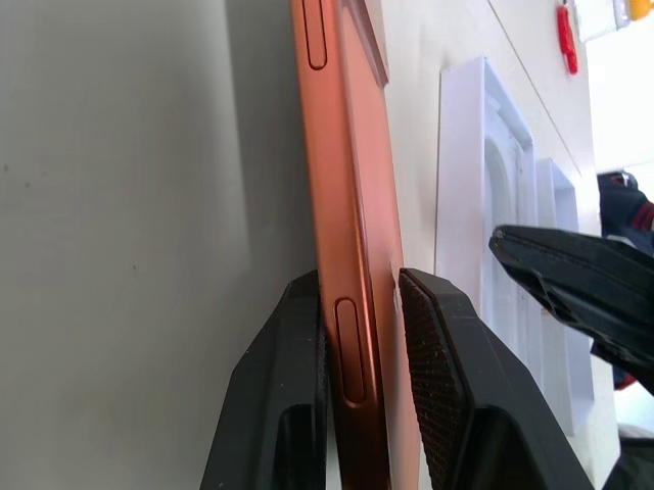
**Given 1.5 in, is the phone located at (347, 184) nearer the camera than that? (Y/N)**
N

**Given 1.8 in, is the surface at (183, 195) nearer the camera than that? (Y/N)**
N

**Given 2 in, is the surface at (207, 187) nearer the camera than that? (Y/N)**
N

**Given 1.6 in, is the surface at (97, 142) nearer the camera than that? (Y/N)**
N

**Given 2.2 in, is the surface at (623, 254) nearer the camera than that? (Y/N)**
N

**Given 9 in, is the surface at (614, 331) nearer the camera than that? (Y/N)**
Y

